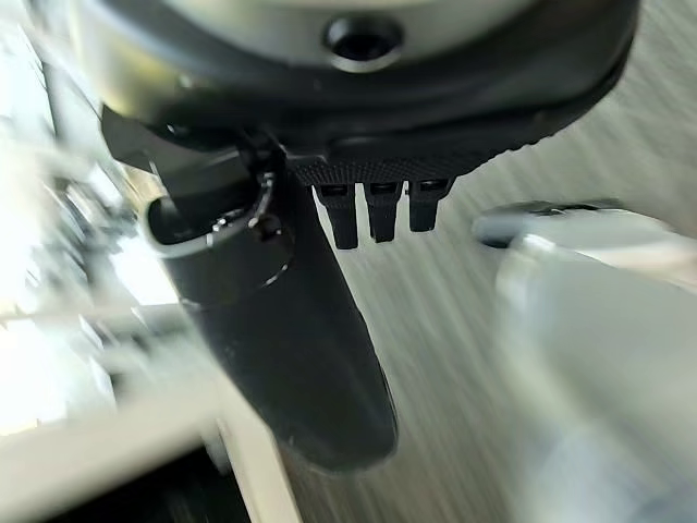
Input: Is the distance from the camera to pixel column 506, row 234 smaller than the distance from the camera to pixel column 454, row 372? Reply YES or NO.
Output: YES
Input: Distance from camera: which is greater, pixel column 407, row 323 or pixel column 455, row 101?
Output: pixel column 407, row 323
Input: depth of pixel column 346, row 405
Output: around 0.09 m
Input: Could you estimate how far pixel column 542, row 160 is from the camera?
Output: around 0.53 m
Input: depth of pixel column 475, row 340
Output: around 0.59 m
